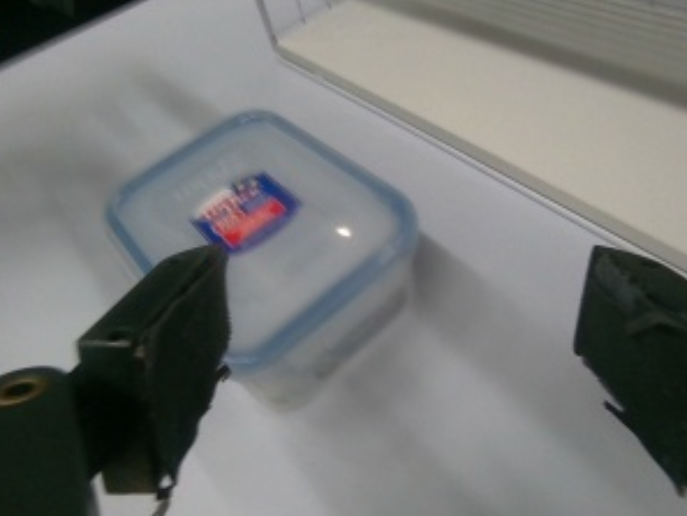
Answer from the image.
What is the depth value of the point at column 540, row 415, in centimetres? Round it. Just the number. 18
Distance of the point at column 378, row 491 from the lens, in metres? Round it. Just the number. 0.17
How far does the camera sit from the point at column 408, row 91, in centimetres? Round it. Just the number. 29
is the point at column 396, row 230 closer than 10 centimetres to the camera no
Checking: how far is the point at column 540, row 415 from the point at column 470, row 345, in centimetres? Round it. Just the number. 4
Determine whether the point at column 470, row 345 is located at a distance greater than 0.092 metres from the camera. yes
